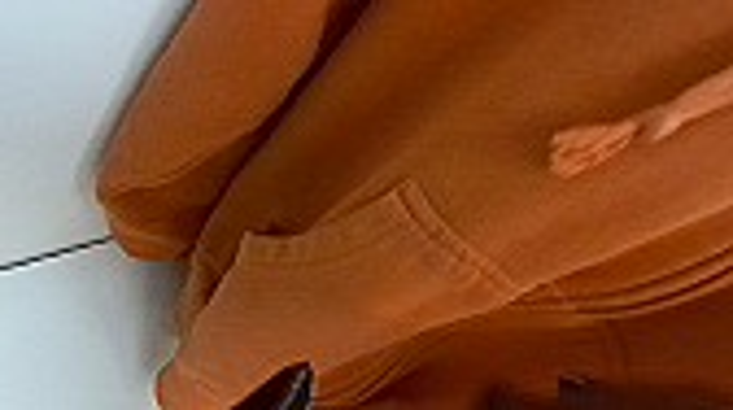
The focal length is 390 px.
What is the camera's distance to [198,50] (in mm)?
220

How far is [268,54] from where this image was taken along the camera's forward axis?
0.216 m

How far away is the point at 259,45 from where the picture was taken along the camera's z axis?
0.212 metres

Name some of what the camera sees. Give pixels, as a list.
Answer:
- garment [438,163]

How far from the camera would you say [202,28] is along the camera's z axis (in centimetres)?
21.5
